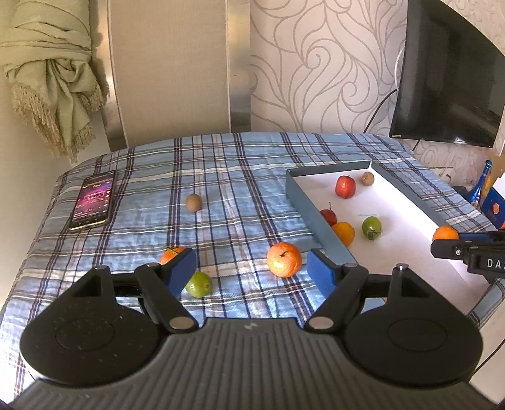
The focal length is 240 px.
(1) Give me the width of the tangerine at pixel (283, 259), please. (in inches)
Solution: about 1.5 inches
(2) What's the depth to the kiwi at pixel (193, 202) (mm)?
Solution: about 325 millimetres
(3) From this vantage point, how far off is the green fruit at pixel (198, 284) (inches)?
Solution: about 8.5 inches
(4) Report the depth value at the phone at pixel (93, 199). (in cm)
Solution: about 34.0 centimetres
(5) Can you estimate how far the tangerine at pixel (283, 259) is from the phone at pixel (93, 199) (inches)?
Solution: about 12.9 inches
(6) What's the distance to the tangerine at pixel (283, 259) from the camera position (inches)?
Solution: about 9.2 inches
